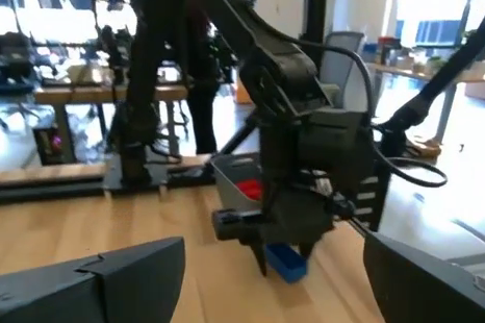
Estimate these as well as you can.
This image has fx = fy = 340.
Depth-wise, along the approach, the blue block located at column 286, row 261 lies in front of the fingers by 29.9 cm.
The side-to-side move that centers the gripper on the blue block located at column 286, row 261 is 4.8 cm to the right.
